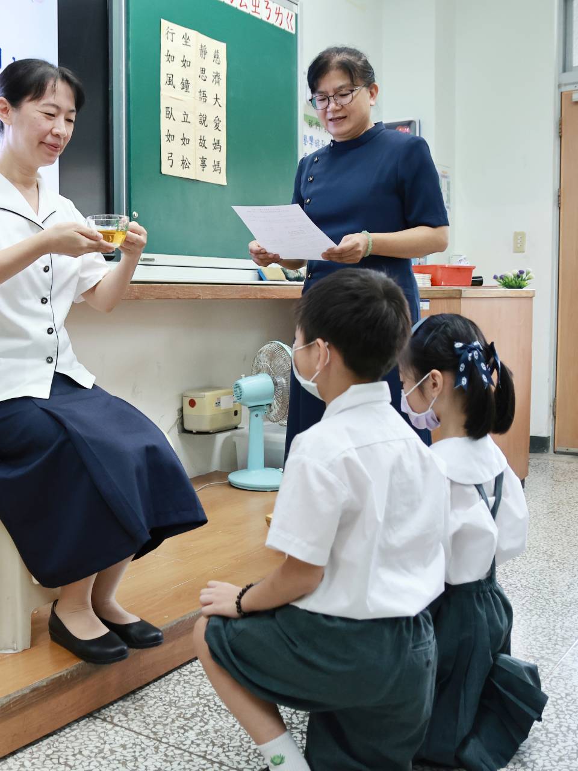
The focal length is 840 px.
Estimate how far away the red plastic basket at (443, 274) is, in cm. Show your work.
Edges: (414, 272), (472, 274)
Physical span ≈ 27.0 cm
Span in pixels = √((472 − 414)² + (274 − 272)²) = 58 px
Distance = focal length × physical span / span in pixels = 840 × 27.0 / 58 = 391.0 cm
